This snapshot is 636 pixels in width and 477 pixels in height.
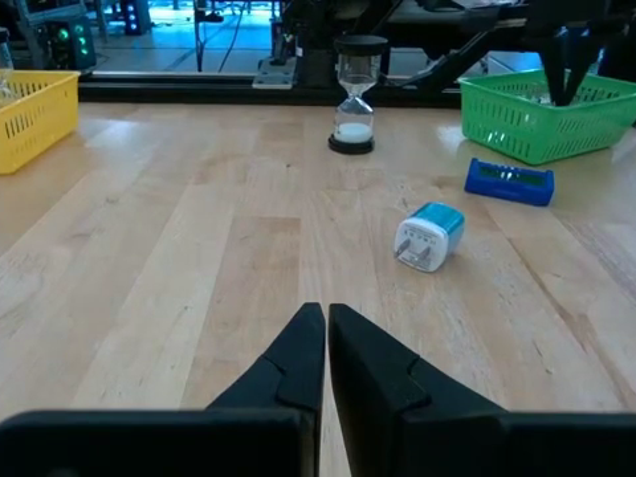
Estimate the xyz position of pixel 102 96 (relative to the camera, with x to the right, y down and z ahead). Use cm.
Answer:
(-28.1, -18.6, 53.7)

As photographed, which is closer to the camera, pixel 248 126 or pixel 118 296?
pixel 118 296

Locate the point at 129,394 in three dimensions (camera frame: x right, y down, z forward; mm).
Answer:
(-82, 67, 178)

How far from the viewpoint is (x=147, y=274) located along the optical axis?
0.25 meters

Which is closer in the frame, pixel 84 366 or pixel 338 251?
pixel 84 366

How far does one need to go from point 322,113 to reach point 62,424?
517 millimetres

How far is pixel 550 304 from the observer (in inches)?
9.62

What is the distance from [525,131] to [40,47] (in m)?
4.37

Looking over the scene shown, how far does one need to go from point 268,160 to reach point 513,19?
10.25 inches

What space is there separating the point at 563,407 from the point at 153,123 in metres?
0.45

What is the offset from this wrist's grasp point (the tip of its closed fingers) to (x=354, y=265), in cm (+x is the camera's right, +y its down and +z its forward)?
(2.1, -0.4, 15.5)

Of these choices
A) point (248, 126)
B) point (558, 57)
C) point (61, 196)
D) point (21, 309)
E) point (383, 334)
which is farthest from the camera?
point (248, 126)

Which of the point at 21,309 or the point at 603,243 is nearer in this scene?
the point at 21,309

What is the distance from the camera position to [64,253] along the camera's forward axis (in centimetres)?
26.0

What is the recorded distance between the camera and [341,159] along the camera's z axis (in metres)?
0.40

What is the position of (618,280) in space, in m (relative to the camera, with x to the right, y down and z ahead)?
(0.176, 0.025, 0.265)

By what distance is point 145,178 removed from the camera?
0.36m

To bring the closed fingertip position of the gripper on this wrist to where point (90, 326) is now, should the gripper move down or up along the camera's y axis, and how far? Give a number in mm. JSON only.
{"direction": "down", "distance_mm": 25}

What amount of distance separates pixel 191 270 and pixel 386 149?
25.3 centimetres

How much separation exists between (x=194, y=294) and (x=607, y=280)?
9.48 inches

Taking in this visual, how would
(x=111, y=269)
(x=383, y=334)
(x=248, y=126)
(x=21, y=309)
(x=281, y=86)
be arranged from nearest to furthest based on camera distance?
(x=383, y=334) → (x=21, y=309) → (x=111, y=269) → (x=248, y=126) → (x=281, y=86)

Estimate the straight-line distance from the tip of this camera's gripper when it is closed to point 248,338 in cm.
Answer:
11.0

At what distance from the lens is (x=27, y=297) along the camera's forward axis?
0.735 feet

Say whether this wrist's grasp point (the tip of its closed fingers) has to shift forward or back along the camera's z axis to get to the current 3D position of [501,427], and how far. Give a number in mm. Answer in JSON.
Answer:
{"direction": "back", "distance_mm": 72}

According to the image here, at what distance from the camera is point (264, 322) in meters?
0.22

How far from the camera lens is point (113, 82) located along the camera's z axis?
0.55 meters

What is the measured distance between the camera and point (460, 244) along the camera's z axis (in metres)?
0.29
